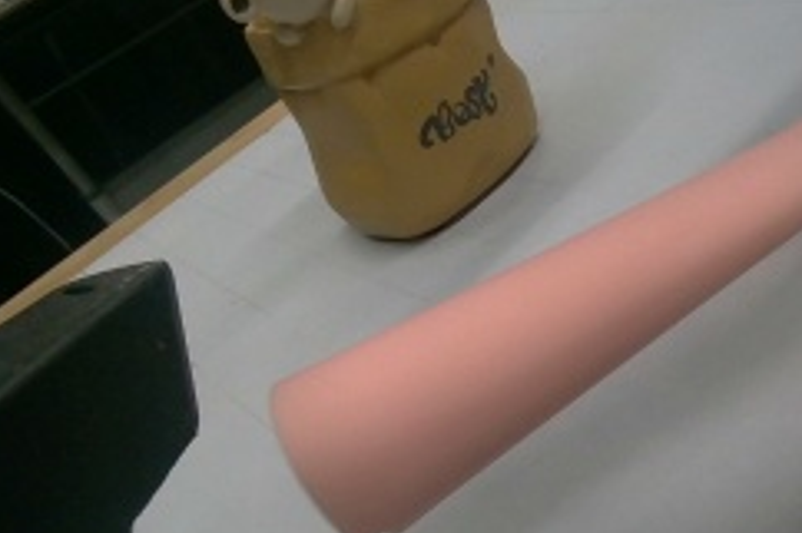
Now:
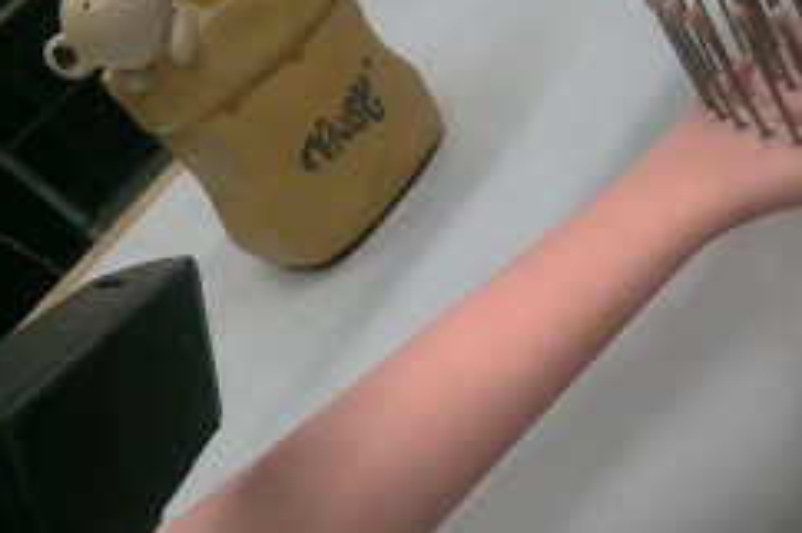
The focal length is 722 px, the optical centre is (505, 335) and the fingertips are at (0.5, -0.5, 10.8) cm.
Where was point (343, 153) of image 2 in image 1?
[455, 137]
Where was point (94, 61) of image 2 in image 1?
[262, 10]
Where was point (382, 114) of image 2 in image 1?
[494, 108]
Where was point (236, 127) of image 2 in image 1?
[370, 94]
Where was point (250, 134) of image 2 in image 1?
[380, 102]
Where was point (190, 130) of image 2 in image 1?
[325, 90]
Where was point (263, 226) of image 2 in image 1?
[367, 192]
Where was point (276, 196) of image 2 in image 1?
[389, 166]
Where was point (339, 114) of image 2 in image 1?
[460, 100]
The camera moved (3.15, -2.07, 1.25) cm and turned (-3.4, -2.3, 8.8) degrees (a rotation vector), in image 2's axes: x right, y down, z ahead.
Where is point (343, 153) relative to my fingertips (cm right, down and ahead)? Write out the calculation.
Match in image 1: (455, 137)
Lens distortion: small
Corrected for the turn = (455, 137) rotated by (3.4, 2.3, -8.8) degrees = (450, 99)
Shift in x = 450 − 343 = 107 px
Pixels from centre = 450 − 505 = -55 px
Depth = (focal length × move right − pixels from centre × move ahead) / shift = (722 × 3.15 − (-55) × 1.25) / 107 = (2274.3 − (-68.75)) / 107 = 2343.05 / 107 = 21.9 cm
Right of the camera = (x − centre x) × depth / focal length = (343 − 505) × 21.9 / 722 = -4.9 cm
Down from the camera = (y − centre y) × depth / focal length = (153 − 335) × 21.9 / 722 = -5.5 cm
Offset = (right, down, depth) − fingertips = (-4.9, -5.5, 21.9) − (0.5, -0.5, 10.8) = (-5.4, -5.0, 11.1) cm
Would the fingertips close on that exact spot? no
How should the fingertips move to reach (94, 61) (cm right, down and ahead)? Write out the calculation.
Match in image 1: (262, 10)
Lens distortion: small
Corrected for the turn = (262, 10) rotated by (3.4, 2.3, -8.8) degrees = (237, 2)
Shift in x = 237 − 94 = 143 px
Pixels from centre = 237 − 505 = -268 px
Depth = (focal length × move right − pixels from centre × move ahead) / shift = (722 × 3.15 − (-268) × 1.25) / 143 = (2274.3 − (-335)) / 143 = 2609.3 / 143 = 18.2 cm
Right of the camera ≈ -10.5 cm
Down from the camera ≈ -7.0 cm
Offset = (right, down, depth) − fingertips = (-10.5, -7.0, 18.2) − (0.5, -0.5, 10.8) = (-11.0, -6.5, 7.4) cm
Would the fingertips close on that exact spot? no
